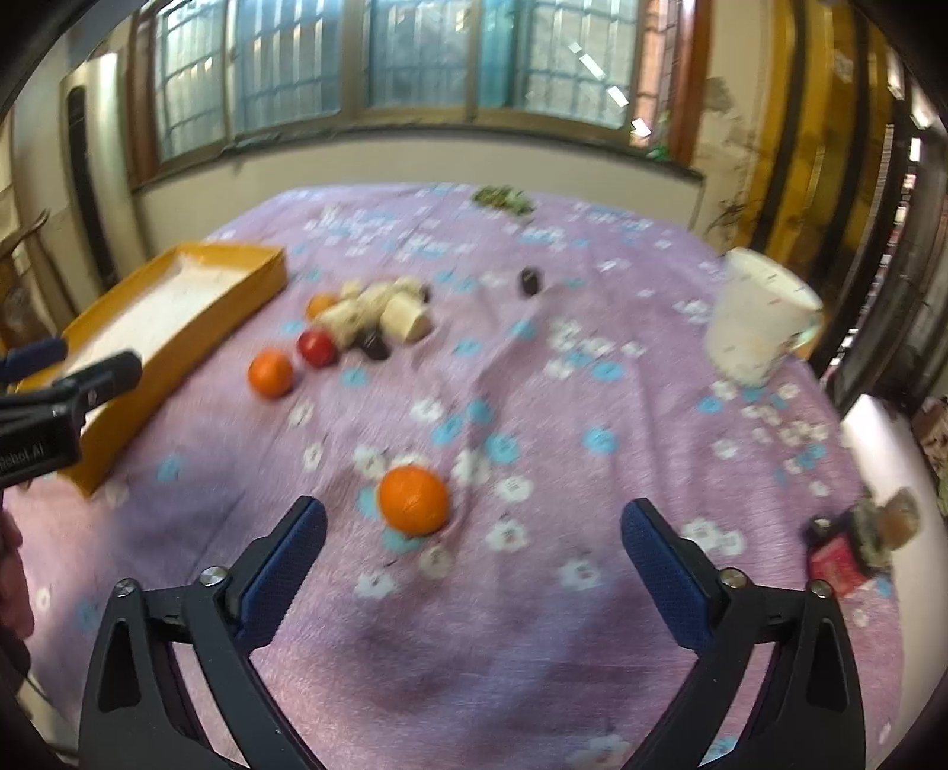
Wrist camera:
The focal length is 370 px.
<question>Is the loose orange @ <413, 501> more than 5 cm wide, edge to edge?</question>
<answer>No.</answer>
<question>Tell me the distance from the viewpoint to the loose orange @ <413, 501>. Tell me briefly.</question>
<answer>Somewhere near 15.8 cm.</answer>
